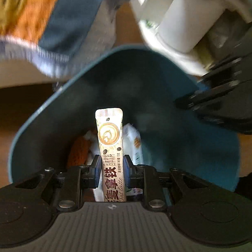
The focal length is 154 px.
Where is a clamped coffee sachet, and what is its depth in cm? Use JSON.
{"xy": [111, 147], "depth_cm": 12.9}
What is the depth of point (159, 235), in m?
0.040
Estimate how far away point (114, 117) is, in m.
0.130
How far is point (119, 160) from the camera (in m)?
0.128
